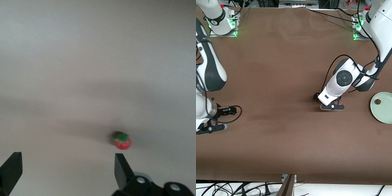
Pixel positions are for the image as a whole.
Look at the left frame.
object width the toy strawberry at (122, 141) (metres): 0.031
